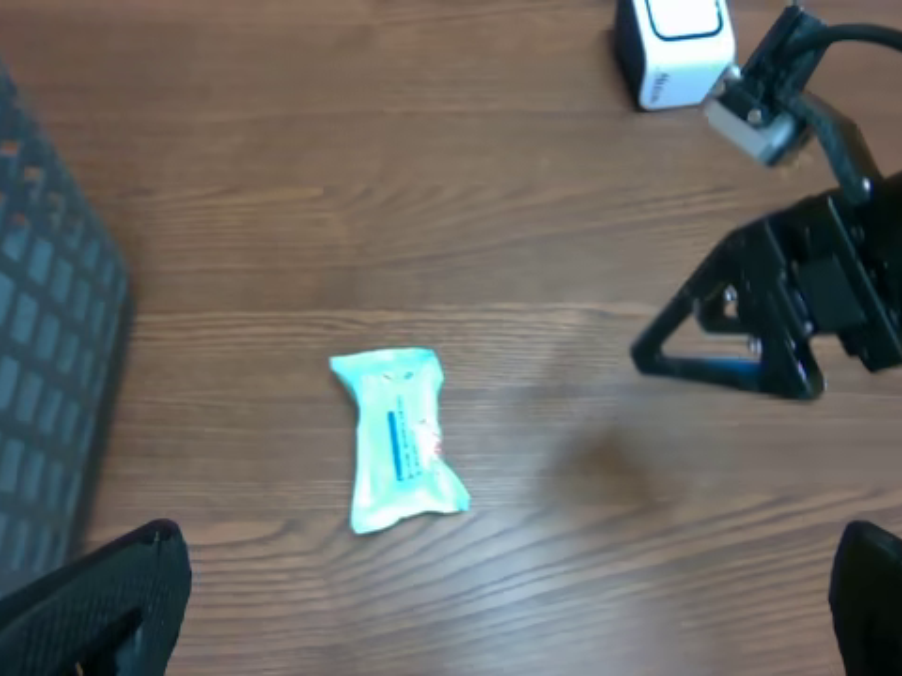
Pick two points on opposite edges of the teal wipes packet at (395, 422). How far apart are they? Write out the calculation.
True size: about 12.2 cm
Opposite edges: (383, 349), (411, 516)
Size in pixels = sqrt((411 - 383)^2 + (516 - 349)^2) = 169 px
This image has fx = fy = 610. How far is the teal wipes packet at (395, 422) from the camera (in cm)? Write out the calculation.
Distance = focal length * true size / size in pixels = 610 * 12.2 / 169 = 44.0 cm
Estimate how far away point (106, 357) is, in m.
0.409
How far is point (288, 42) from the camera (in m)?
0.601
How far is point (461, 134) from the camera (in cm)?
56.8
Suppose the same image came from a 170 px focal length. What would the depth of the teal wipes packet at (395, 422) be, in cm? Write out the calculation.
Distance = focal length * true size / size in pixels = 170 * 12.2 / 169 = 12.3 cm
